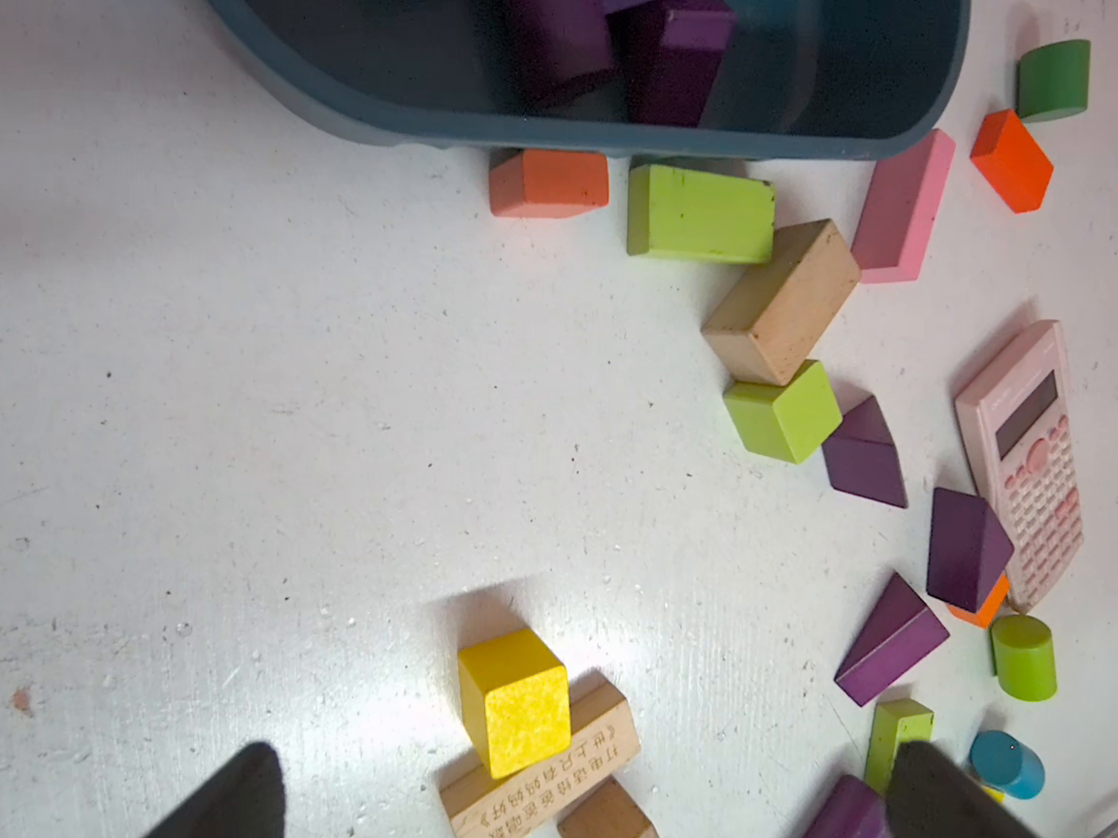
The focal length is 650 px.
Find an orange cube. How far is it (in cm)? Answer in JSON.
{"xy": [552, 184], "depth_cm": 19.6}
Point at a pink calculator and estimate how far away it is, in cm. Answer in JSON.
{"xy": [1011, 406], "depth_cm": 34.5}
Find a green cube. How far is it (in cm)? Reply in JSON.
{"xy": [1057, 67], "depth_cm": 32.6}
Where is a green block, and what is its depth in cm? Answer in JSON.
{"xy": [701, 216], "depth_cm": 24.0}
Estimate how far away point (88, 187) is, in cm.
16.7
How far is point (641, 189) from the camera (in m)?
0.234
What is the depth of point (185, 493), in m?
0.185
